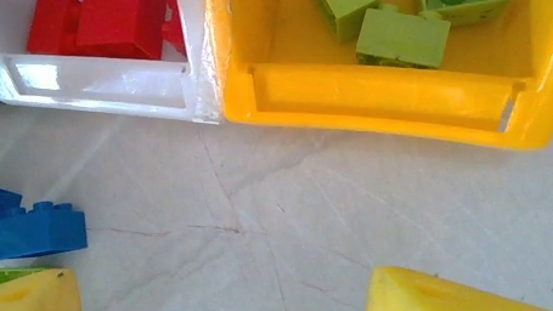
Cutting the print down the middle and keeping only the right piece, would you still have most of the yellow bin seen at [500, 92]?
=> yes
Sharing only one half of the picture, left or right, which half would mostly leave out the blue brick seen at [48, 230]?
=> right
